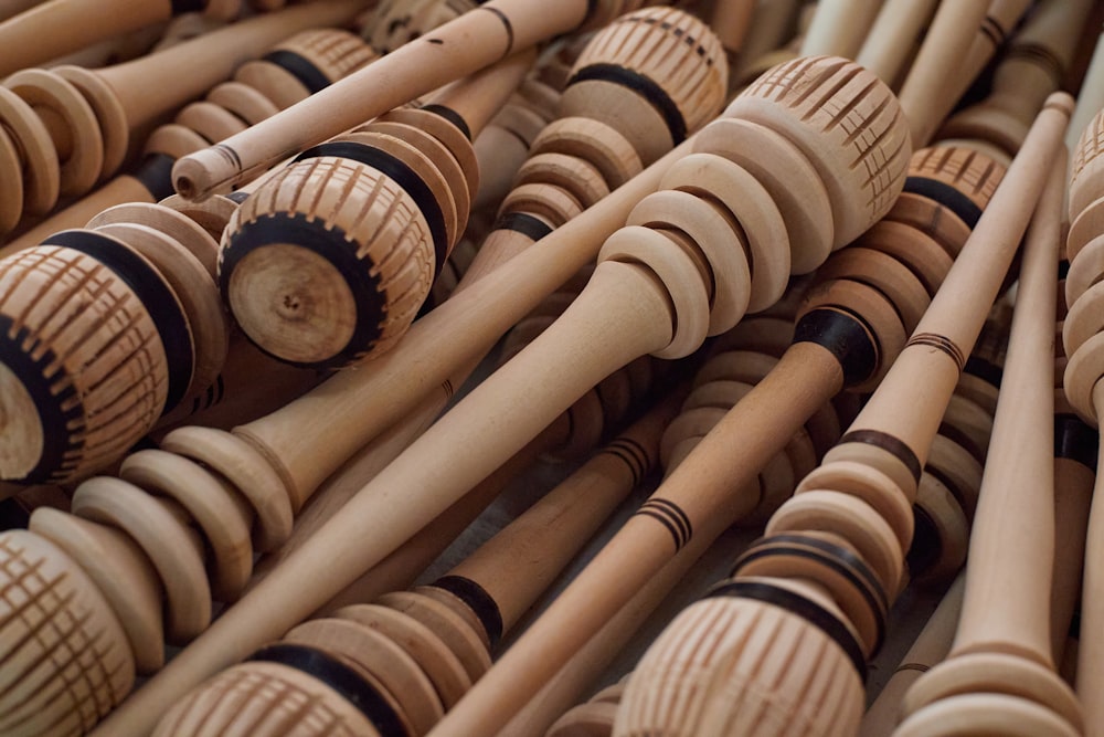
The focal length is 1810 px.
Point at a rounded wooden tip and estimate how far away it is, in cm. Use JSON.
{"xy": [327, 262], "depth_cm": 52.0}
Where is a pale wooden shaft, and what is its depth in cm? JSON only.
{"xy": [1019, 465], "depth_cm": 53.0}
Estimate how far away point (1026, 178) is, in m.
0.633
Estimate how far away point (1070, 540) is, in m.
0.553
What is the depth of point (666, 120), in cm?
67.9
